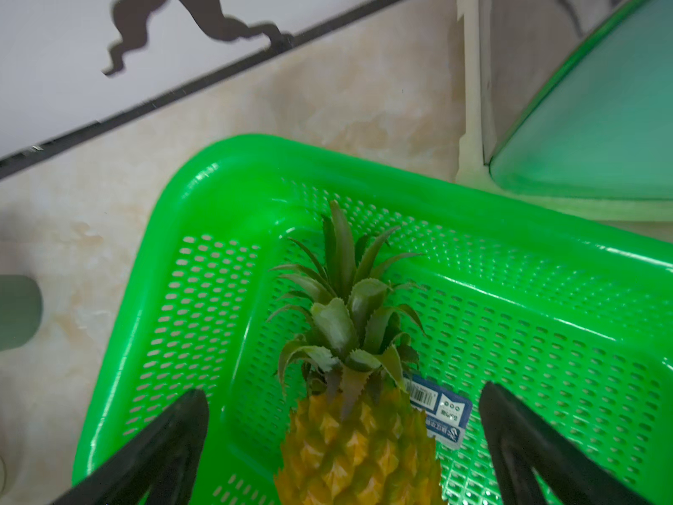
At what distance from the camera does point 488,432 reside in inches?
3.74

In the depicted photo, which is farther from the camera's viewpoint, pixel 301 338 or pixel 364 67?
pixel 364 67

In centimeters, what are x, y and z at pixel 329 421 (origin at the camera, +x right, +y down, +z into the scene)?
(-0.4, 8.1, 14.9)

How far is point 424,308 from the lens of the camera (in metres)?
0.220

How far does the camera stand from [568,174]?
5.32 inches

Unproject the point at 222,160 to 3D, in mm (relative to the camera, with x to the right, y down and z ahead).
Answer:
(-67, -51, 168)

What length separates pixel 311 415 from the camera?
0.161 metres

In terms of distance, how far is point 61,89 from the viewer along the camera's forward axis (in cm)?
30.8

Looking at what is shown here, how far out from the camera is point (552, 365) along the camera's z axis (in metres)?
0.196

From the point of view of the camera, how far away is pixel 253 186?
7.47 inches

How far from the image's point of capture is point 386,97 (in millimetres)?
238

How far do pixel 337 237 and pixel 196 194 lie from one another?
0.303 feet

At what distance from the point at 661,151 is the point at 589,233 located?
40 millimetres

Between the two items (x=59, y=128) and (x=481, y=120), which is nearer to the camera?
(x=481, y=120)

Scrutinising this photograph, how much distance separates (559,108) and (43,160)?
1.675 ft

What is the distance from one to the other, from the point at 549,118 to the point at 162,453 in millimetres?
166

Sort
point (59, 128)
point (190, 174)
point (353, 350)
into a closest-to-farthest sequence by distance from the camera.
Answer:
point (353, 350), point (190, 174), point (59, 128)
